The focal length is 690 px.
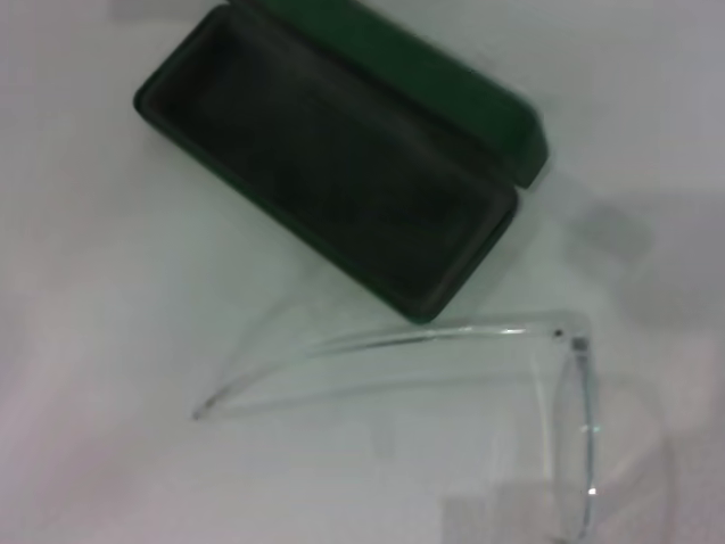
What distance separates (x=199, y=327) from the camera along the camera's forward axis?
0.279 m

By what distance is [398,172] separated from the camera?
0.911 ft

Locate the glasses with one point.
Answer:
(453, 336)

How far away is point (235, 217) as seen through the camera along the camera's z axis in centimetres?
29.3

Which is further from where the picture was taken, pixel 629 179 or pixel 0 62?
pixel 0 62

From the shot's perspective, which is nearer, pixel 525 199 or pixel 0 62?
pixel 525 199

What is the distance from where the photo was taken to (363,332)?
0.270 metres

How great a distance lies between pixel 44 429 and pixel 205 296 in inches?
3.15

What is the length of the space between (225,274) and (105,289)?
0.051 meters

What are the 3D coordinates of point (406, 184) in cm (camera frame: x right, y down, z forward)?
(1.8, -3.5, 27.6)

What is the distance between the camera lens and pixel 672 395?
0.248 metres

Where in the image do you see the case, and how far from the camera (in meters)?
(330, 170), 0.283 meters

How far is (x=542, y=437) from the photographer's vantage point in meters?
0.249

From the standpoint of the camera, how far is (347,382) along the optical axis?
26.4 cm

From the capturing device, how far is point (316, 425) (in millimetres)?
261

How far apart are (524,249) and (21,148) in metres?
0.228

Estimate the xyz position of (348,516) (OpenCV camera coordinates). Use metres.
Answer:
(-0.005, 0.088, 0.249)

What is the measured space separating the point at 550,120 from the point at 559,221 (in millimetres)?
46

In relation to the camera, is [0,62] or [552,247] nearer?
[552,247]
